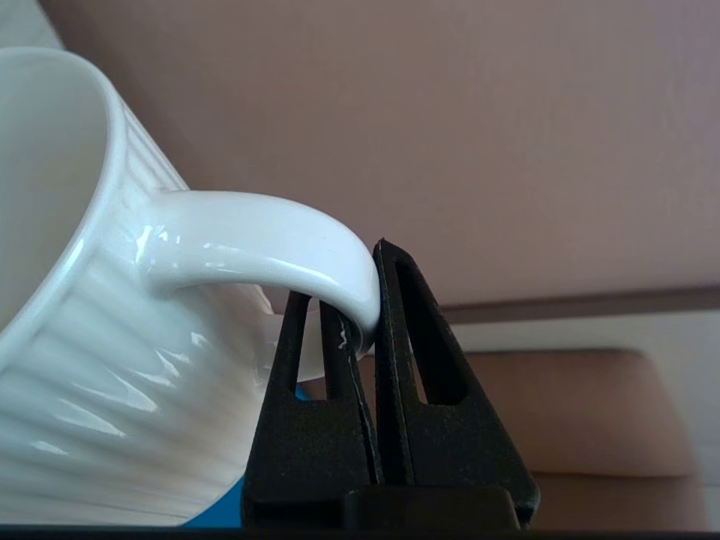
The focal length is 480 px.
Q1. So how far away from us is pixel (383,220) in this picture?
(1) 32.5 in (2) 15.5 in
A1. (2)

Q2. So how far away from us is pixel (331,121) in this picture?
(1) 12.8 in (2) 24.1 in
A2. (1)

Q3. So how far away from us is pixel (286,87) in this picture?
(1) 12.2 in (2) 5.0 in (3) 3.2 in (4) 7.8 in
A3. (1)

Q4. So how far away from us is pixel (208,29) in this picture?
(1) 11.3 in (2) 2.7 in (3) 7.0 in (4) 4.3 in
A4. (1)

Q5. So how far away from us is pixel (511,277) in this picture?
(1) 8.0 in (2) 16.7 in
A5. (2)

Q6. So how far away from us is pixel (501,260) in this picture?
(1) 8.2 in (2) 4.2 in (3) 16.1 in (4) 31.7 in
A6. (3)

